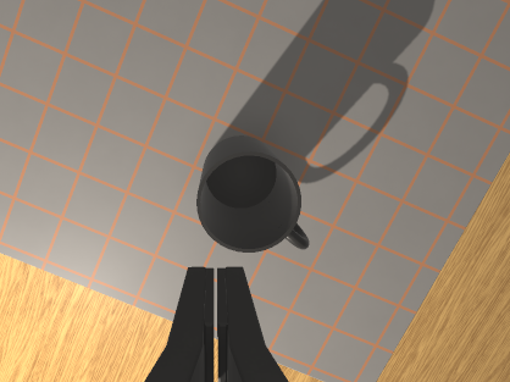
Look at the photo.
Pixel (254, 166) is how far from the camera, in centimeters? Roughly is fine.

Roughly 37 cm.

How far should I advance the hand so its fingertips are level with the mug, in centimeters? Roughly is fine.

27 cm in the pointing direction.

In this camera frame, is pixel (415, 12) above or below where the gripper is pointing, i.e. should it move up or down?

Up from the camera's view.

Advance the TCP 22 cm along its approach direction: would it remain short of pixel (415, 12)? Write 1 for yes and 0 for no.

1

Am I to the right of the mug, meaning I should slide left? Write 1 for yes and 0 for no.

0

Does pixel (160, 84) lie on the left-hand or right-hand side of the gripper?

Confirmed: left.

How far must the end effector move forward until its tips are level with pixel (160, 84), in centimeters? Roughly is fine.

Still 28 cm.

